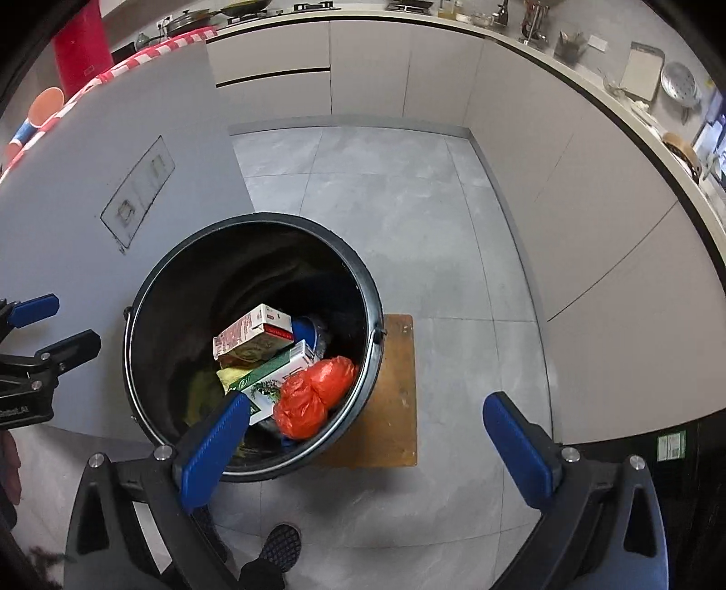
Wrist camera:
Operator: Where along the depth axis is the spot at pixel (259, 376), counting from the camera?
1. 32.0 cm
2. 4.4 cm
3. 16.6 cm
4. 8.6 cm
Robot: 1
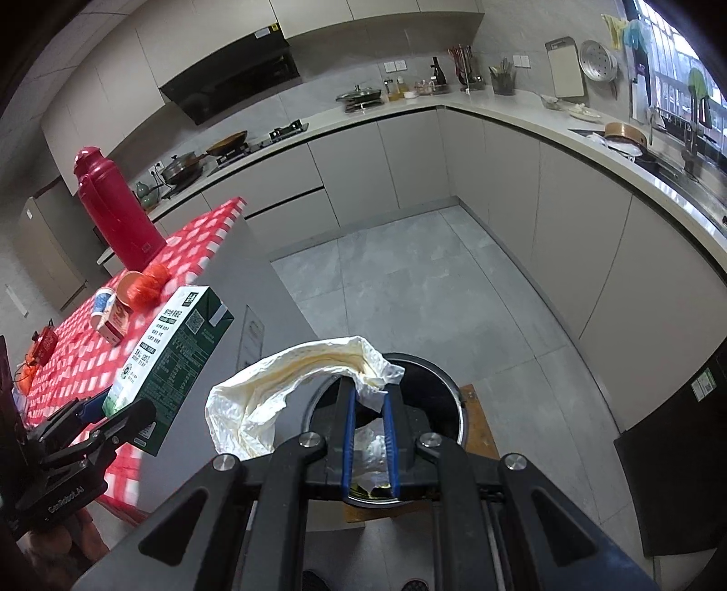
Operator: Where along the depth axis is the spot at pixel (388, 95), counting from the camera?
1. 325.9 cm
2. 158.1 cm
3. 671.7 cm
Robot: 2
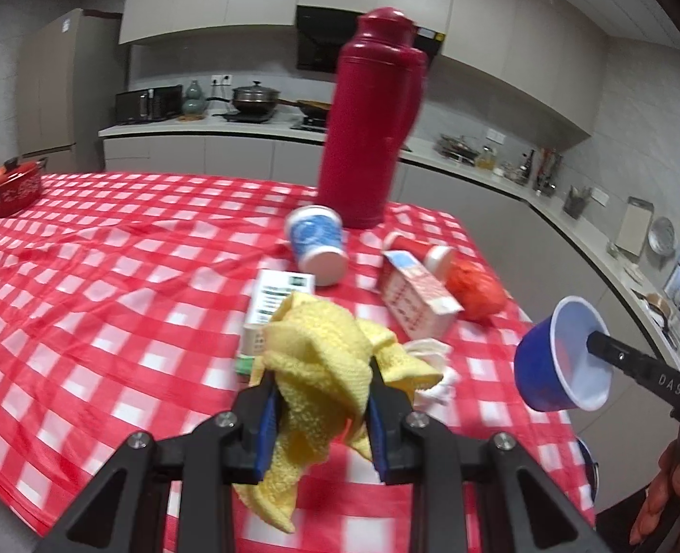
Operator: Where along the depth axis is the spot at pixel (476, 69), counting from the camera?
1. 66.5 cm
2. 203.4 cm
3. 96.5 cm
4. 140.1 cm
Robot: 4
